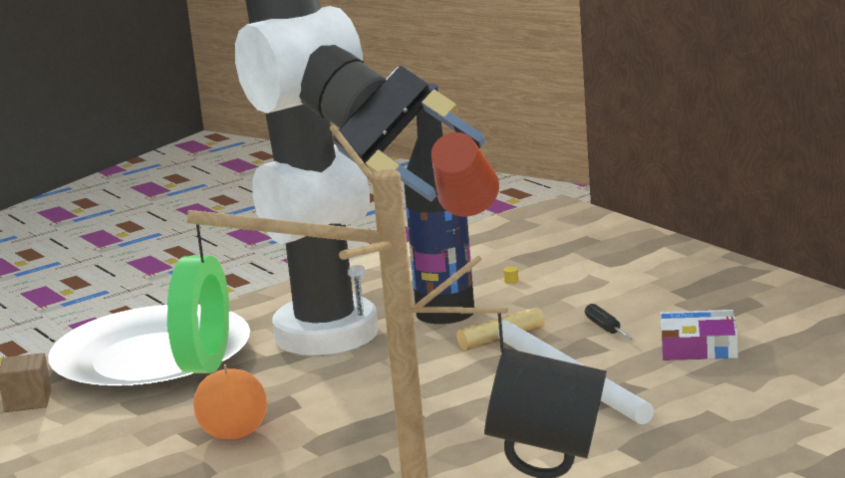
Which is farther from the spot the photo was taken from, the bottle at column 435, row 235 or the bolt at column 356, row 273?
Answer:
bottle
Along the viewing direction, how far away is the plate at column 128, row 349, in cm? Digits only.
Answer:
225
Camera distance of the surface at column 147, row 240, in cm? Digits only.
Answer:
512
What's the length of the vector from the plate at column 128, row 349 to the bottle at column 435, row 235, in cm? Digits only.
Answer:
42
Now determine: the block at column 24, row 382 or the surface at column 624, row 131, which is farther from the camera?
Answer:
surface at column 624, row 131
What's the depth to the surface at column 487, row 177, in cm? Digits only.
Answer:
188
Say the depth of the surface at column 458, row 21. (Unit: cm) Digits only.
Answer:
535
Find which of the surface at column 623, row 409 and the surface at column 392, row 337 lies farther from the camera.
Answer:
surface at column 623, row 409
